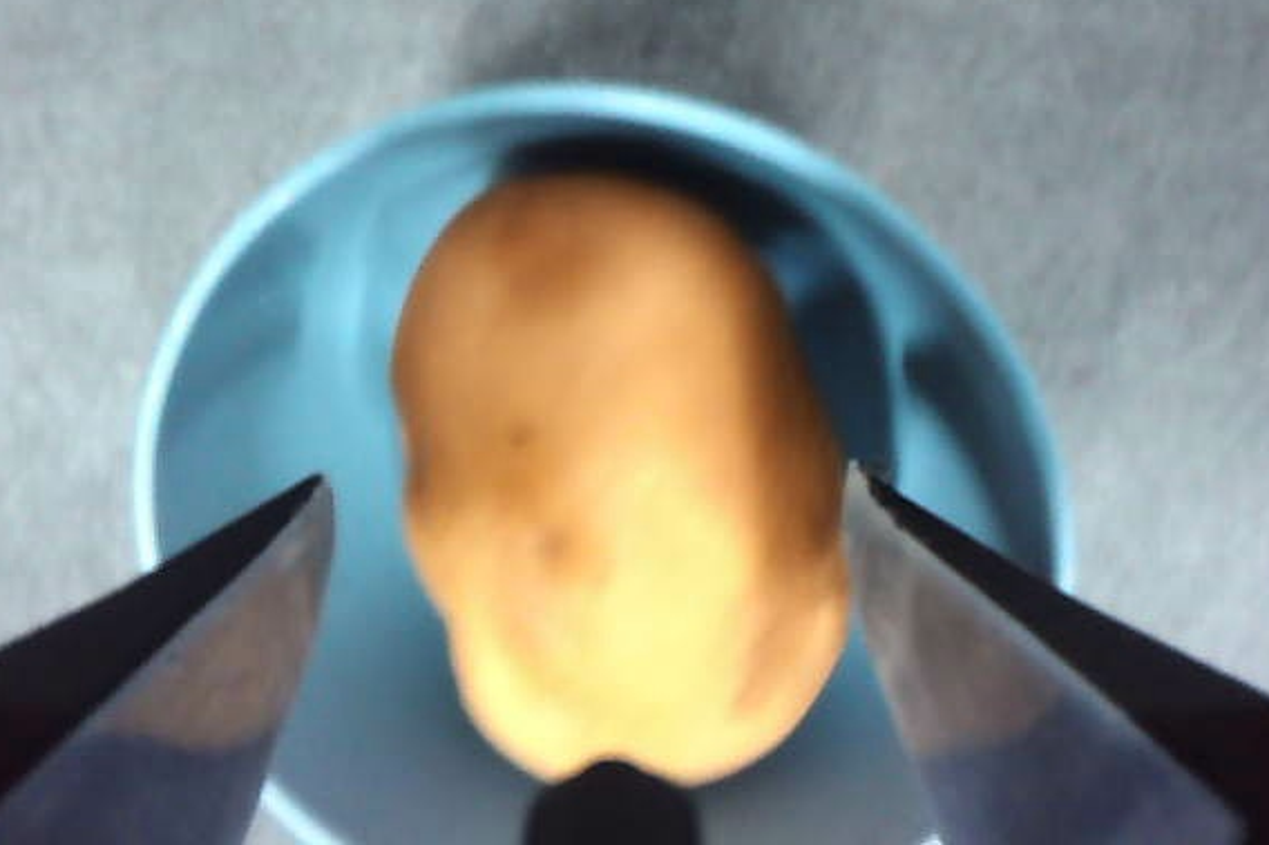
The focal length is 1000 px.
In which direction, left or right, would the blue bowl at pixel [264, 396] travel across the frame if it were taken away from the middle?
(A) right
(B) left
Answer:
B
Which vertical edge of the picture, right or left, is nearest to the blue bowl at pixel [264, 396]?
(A) left
(B) right
Answer:
A
